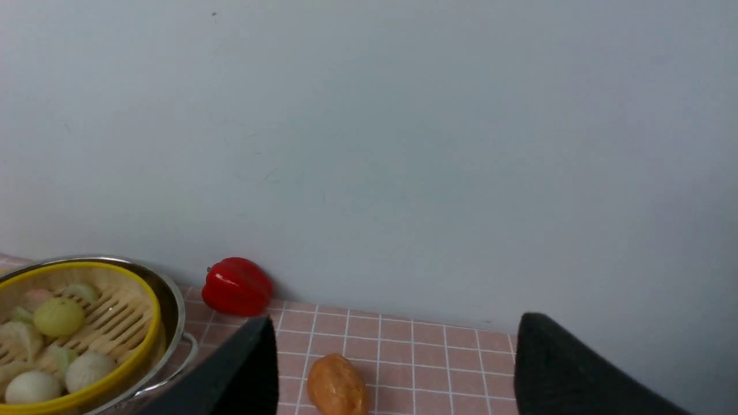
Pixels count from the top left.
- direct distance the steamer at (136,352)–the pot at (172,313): 0.082 m
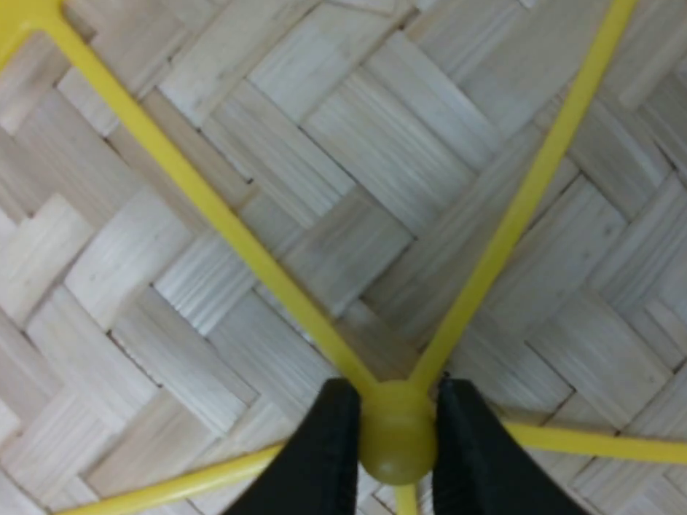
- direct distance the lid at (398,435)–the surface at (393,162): 0.051 m
